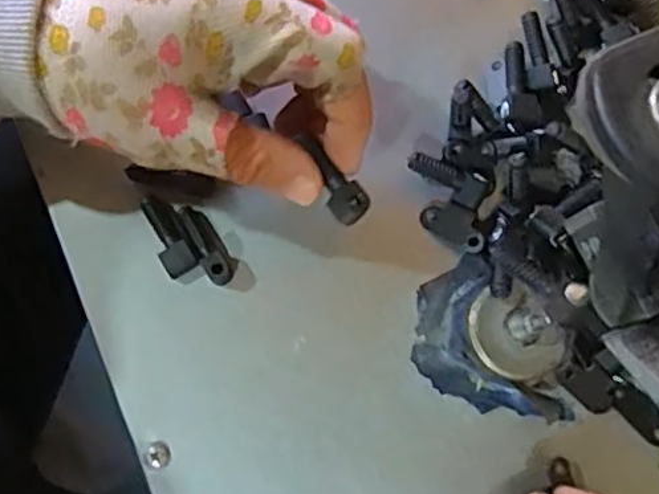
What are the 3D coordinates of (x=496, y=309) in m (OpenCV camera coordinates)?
(0.066, 0.024, 0.295)

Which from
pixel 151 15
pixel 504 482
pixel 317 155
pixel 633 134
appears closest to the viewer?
pixel 633 134

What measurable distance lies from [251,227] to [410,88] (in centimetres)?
9.7

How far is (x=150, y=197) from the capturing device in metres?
0.311

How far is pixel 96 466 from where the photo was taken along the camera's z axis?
605mm

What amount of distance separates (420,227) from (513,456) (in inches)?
3.88

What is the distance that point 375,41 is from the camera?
1.104ft

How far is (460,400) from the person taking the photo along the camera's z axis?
0.993 ft

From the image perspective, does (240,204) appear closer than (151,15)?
No

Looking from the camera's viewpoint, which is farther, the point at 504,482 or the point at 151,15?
the point at 504,482

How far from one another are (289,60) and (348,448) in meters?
0.158

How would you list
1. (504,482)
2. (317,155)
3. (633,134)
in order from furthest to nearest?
(504,482)
(317,155)
(633,134)

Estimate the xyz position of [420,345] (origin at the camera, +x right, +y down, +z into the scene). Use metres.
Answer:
(0.037, 0.039, 0.307)

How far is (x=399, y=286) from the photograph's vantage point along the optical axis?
1.024 ft

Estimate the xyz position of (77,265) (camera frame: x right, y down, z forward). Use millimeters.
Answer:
(-105, 7, 313)

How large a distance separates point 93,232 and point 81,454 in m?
0.343

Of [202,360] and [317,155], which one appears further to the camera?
[202,360]

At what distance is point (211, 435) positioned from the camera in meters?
0.301

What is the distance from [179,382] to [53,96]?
13.0 centimetres

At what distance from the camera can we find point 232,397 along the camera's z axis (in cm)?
30.4

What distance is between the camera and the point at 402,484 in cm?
29.8

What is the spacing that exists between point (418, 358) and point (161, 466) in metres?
0.109

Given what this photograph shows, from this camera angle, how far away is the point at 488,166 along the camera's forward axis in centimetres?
31.8
